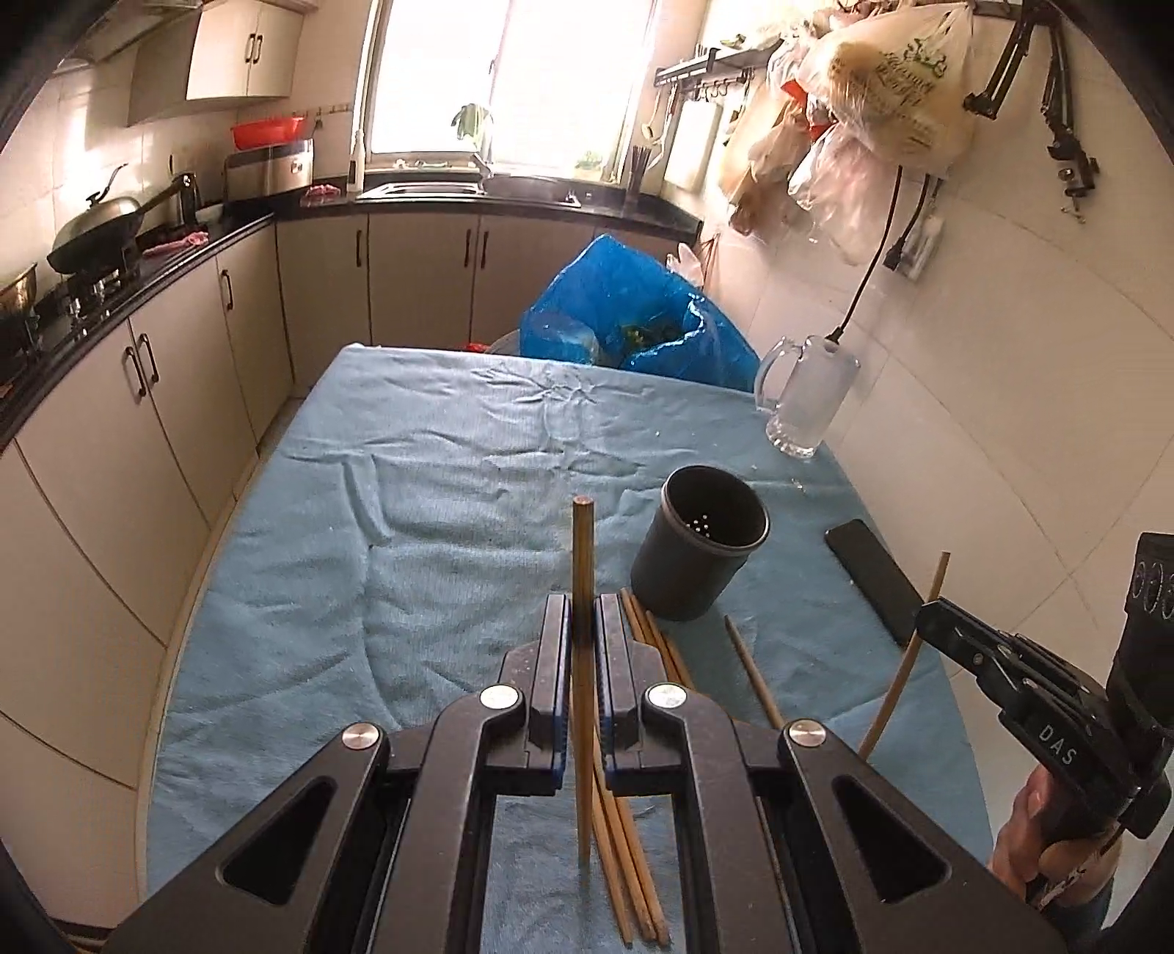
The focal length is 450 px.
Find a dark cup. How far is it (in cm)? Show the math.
Location: (711, 521)
Endpoints: (640, 601), (740, 480)
Apparent span = √((740 - 640)² + (601 - 480)²) = 157 px
True span ≈ 12.2 cm
Distance = focal length · true span / apparent span = 450 · 12.2 / 157 = 35.0 cm
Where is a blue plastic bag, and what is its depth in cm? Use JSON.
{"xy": [650, 319], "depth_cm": 85.6}
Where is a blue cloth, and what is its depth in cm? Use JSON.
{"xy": [397, 548], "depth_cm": 34.3}
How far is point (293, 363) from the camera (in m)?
1.443
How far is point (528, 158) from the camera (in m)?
1.552
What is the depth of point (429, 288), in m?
1.337
